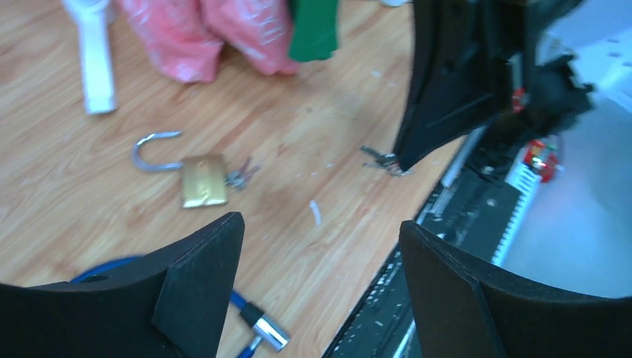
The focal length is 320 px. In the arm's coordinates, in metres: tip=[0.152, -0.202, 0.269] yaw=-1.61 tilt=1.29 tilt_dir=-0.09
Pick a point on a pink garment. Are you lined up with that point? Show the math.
Pink garment: pixel (180, 27)
Spot straight below the gripper: (283, 282)
Error right in the image ≈ -0.150 m
Error up in the image ≈ 0.279 m
Image right, in the arm's axes = (cos(yaw), sin(yaw)) = (cos(-1.61), sin(-1.61)) = (-0.039, -0.999)
Image up, in the arm's axes = (-sin(yaw), cos(yaw)) = (0.999, -0.039)
Move = error right * image right + error up * image up = -0.150 * (-0.039, -0.999) + 0.279 * (0.999, -0.039) = (0.285, 0.139) m
New position = tip + move = (0.152, -0.202) + (0.285, 0.139) = (0.437, -0.063) m
Length of the move = sqrt(0.285^2 + 0.139^2) = 0.317 m
Lined up (within 0.02 m)? 0.317 >= 0.02, so no
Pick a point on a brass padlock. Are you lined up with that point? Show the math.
Brass padlock: pixel (205, 178)
Spot straight below the gripper: (283, 282)
Error right in the image ≈ -0.106 m
Error up in the image ≈ 0.116 m
Image right, in the arm's axes = (cos(yaw), sin(yaw)) = (cos(-1.61), sin(-1.61)) = (-0.039, -0.999)
Image up, in the arm's axes = (-sin(yaw), cos(yaw)) = (0.999, -0.039)
Move = error right * image right + error up * image up = -0.106 * (-0.039, -0.999) + 0.116 * (0.999, -0.039) = (0.120, 0.101) m
New position = tip + move = (0.152, -0.202) + (0.120, 0.101) = (0.272, -0.101) m
Length of the move = sqrt(0.120^2 + 0.101^2) = 0.157 m
Lined up (within 0.02 m)? 0.157 >= 0.02, so no
